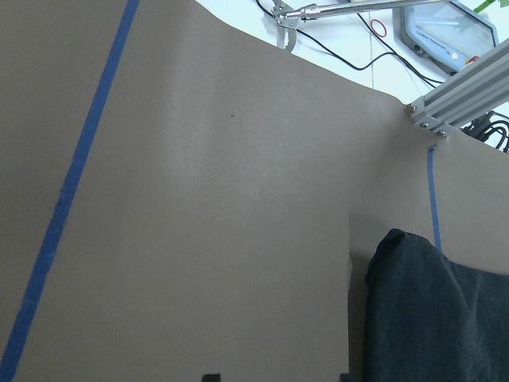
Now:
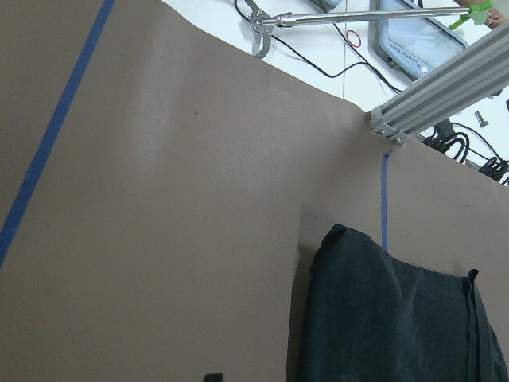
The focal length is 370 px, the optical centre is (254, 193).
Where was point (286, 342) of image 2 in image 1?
[346, 361]
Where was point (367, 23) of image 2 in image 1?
[390, 11]
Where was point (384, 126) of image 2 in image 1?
[428, 118]
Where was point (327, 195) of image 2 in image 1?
[374, 196]
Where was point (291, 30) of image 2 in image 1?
[315, 23]
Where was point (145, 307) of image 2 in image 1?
[196, 332]
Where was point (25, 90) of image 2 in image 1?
[52, 101]
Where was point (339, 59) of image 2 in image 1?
[366, 50]
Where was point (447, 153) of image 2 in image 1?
[488, 143]
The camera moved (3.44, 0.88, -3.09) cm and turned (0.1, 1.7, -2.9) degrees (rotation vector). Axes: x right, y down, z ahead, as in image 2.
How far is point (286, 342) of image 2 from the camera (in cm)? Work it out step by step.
Match in image 1: (346, 361)
Lens distortion: small
With the camera's turn undone = (346, 361) rotated by (-0.1, -1.7, 2.9) degrees = (326, 365)
Disparity in x = 326 - 286 = 40 px
Pixels from centre = 326 - 254 = 72 px
Depth = (focal length · move right - pixels from centre · move ahead) / disparity = (370 · 3.44 - 72 · (-3.09)) / 40 = (1272.8 - (-222.48)) / 40 = 1495.28 / 40 = 37.4 cm
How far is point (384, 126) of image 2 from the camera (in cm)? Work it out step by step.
Match in image 1: (428, 118)
Lens distortion: small
With the camera's turn undone = (428, 118) rotated by (-0.1, -1.7, 2.9) degrees = (418, 128)
Disparity in x = 418 - 384 = 34 px
Pixels from centre = 418 - 254 = 164 px
Depth = (focal length · move right - pixels from centre · move ahead) / disparity = (370 · 3.44 - 164 · (-3.09)) / 34 = (1272.8 - (-506.76)) / 34 = 1779.56 / 34 = 52.3 cm
